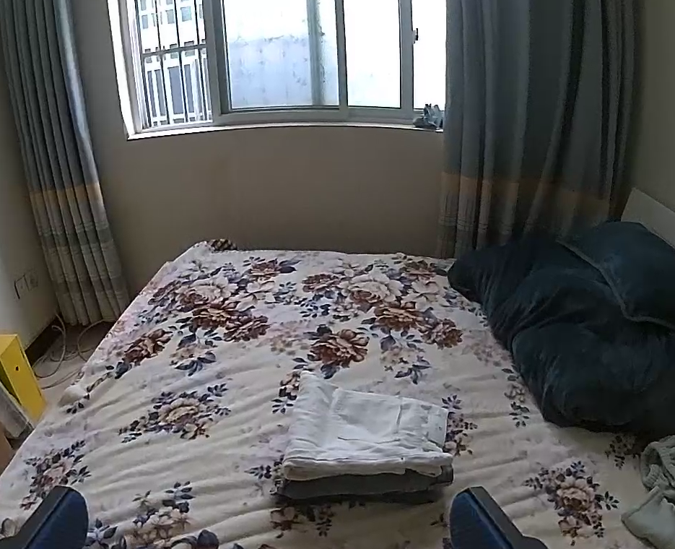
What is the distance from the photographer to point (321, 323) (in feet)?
3.736

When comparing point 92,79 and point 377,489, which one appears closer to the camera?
point 377,489

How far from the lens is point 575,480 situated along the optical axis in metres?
0.703

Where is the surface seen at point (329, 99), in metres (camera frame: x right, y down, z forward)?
(-0.010, -0.678, 1.622)

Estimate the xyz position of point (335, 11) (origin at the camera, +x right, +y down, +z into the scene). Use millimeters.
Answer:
(33, -994, 1462)

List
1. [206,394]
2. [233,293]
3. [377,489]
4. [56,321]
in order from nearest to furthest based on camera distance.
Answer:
[377,489]
[206,394]
[233,293]
[56,321]

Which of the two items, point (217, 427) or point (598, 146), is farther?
point (598, 146)

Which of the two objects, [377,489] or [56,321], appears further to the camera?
[56,321]

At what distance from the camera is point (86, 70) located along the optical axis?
1471 millimetres

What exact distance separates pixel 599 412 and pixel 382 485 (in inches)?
20.43

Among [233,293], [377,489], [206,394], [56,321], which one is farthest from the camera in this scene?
[56,321]

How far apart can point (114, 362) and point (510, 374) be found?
3.195ft

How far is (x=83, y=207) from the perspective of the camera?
5.298 feet

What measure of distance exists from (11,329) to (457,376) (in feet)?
5.689

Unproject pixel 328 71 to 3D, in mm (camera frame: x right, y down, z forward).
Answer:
(-7, -782, 1576)

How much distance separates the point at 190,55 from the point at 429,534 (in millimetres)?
1824

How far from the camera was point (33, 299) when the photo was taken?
1.672 metres

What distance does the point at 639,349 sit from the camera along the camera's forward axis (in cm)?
79.9

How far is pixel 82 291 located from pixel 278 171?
40.56 inches

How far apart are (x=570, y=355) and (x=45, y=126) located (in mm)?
1911

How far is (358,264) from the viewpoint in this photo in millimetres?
1464

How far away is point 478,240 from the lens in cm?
158.0

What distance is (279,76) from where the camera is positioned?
1.610 metres
